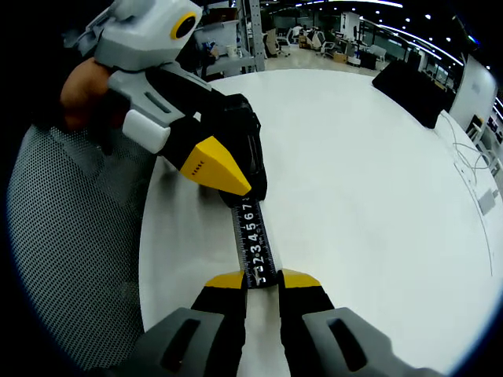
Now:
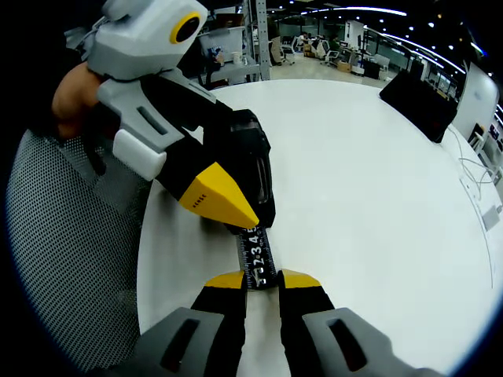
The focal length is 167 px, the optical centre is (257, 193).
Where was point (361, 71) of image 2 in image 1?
[358, 62]
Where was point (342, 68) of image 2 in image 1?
[338, 59]
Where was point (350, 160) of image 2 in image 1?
[342, 144]
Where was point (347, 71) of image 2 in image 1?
[343, 61]
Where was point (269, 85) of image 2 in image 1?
[264, 75]
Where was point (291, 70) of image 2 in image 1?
[286, 61]
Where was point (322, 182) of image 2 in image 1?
[316, 164]
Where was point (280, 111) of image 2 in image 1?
[274, 100]
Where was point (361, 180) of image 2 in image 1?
[354, 162]
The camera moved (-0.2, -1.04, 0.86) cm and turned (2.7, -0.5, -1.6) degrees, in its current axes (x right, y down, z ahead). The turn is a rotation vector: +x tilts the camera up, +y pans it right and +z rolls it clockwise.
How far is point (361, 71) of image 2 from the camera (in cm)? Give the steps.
Match in image 1: (358, 62)
Lens distortion: too large to triangulate
Depth by eye ≈ 294.0 cm
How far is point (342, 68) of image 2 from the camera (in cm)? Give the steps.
Match in image 1: (338, 59)
Lens distortion: too large to triangulate
Depth by eye ≈ 302.9 cm
